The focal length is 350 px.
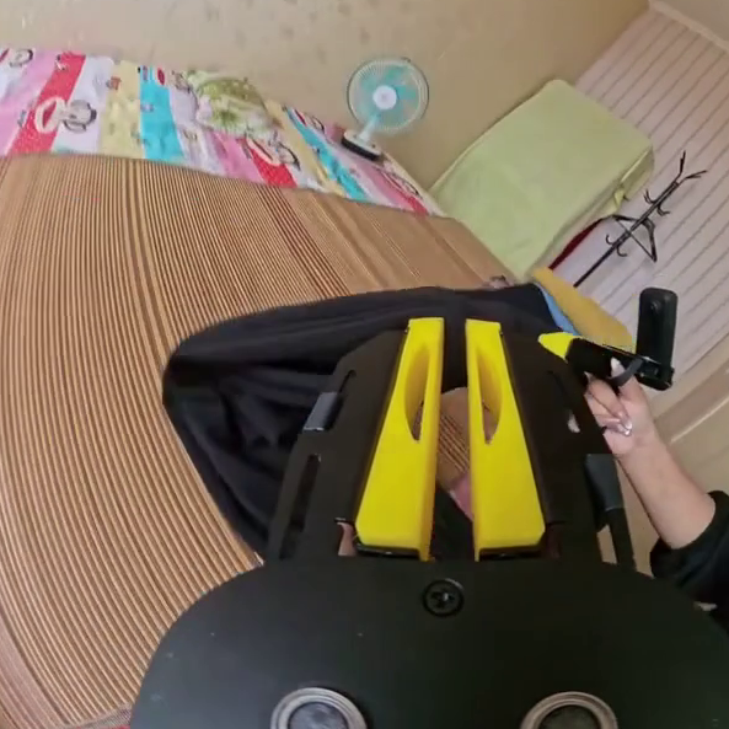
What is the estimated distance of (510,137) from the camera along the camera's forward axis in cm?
167.1

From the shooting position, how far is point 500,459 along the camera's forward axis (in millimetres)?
73

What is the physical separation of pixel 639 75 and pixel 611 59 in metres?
0.25

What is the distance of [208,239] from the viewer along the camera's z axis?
515mm

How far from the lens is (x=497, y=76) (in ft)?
4.56

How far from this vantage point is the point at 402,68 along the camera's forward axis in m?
0.99

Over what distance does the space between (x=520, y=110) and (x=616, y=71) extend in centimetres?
88.0

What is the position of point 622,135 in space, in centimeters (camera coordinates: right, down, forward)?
(134.8, -126.6, 126.9)

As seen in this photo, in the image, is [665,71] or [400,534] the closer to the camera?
[400,534]

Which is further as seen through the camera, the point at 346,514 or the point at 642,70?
the point at 642,70

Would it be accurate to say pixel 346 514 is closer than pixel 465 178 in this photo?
Yes

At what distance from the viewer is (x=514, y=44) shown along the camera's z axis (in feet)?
4.01

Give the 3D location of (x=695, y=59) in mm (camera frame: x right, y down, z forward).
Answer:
(2031, -2041, 962)

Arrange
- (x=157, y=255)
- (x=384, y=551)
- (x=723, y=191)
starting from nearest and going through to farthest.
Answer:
(x=384, y=551) < (x=157, y=255) < (x=723, y=191)

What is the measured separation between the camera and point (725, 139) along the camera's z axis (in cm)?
102.1

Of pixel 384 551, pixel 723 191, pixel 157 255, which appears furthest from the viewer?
pixel 723 191

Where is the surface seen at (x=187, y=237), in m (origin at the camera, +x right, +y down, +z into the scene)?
(-0.281, -0.181, 0.492)

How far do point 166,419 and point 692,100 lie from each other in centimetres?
290.0

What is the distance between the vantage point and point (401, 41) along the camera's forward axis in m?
1.07

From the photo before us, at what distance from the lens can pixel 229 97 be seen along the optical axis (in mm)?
826

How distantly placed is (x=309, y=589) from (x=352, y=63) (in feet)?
5.31

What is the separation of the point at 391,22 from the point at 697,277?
7.252 feet

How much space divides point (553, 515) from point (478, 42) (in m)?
1.98
